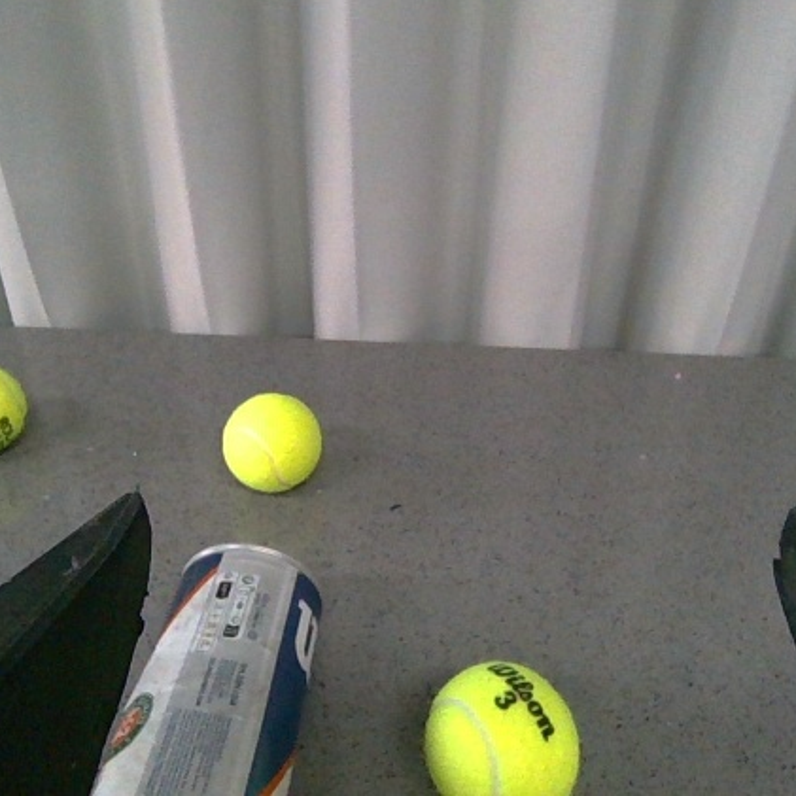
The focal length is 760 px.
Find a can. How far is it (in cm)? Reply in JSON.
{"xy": [222, 672], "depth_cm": 33.0}
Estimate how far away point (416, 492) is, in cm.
54.1
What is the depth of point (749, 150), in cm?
61.6
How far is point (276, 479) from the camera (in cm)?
51.5
